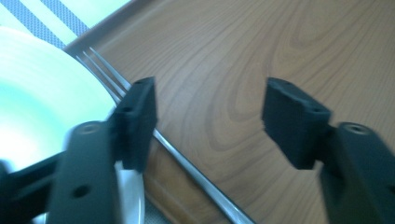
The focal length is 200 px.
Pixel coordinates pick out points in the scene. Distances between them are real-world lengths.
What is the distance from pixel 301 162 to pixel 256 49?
11.8 centimetres

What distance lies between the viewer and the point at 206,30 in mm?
174

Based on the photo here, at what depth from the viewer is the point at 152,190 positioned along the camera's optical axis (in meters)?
0.131

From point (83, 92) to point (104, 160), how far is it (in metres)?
0.073

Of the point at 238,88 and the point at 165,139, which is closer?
the point at 165,139

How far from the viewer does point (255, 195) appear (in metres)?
0.141

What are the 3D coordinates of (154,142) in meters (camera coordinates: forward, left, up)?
(0.141, 0.030, -0.022)

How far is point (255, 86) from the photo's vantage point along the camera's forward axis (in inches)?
6.51

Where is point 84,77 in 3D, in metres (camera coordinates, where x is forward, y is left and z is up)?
(0.118, 0.067, 0.021)

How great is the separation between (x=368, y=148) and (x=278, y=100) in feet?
0.133

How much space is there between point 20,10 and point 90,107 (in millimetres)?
118

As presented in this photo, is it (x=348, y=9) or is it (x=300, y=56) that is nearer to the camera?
(x=300, y=56)

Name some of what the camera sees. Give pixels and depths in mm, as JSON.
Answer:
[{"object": "silver metal fork", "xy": [186, 161], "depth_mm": 139}]

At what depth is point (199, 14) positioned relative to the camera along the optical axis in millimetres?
178

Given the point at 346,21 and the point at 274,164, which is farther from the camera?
the point at 346,21

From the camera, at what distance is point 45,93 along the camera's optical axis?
0.386 ft

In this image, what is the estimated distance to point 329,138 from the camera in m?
0.079

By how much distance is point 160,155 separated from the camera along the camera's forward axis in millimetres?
139
